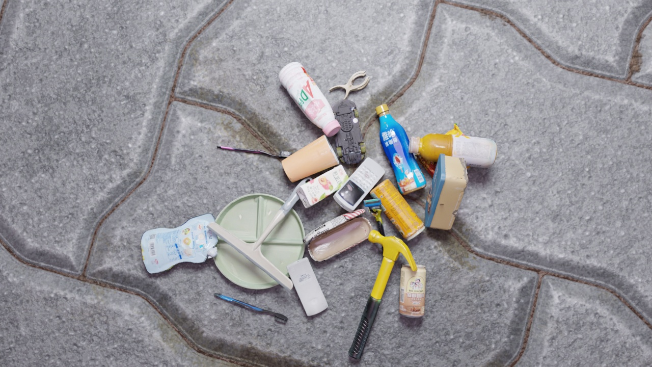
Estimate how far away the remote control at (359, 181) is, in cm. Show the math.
Edge pixels: (378, 163), (340, 206)
Physical size across the view ≈ 13.4 cm
Apparent size = √((378 - 340)² + (206 - 163)²) = 57 px
Focal length ≈ 470 px
Distance = focal length × physical size / apparent size = 470 × 13.4 / 57 = 110.5 cm
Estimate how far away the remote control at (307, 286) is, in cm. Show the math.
Edge pixels: (296, 260), (319, 313)
Physical size across the view ≈ 13.5 cm
Apparent size = √((319 - 296)² + (313 - 260)²) = 58 px
Distance = focal length × physical size / apparent size = 470 × 13.5 / 58 = 109.4 cm
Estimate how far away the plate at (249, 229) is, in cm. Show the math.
Edge pixels: (259, 193), (259, 289)
Physical size across the view ≈ 23.1 cm
Apparent size = 289 - 193 = 96 px
Distance = focal length × physical size / apparent size = 470 × 23.1 / 96 = 113.1 cm
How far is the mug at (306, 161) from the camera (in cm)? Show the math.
Edge pixels: (286, 174), (333, 149)
Physical size across the view ≈ 12.8 cm
Apparent size = √((333 - 286)² + (174 - 149)²) = 53 px
Distance = focal length × physical size / apparent size = 470 × 12.8 / 53 = 113.5 cm
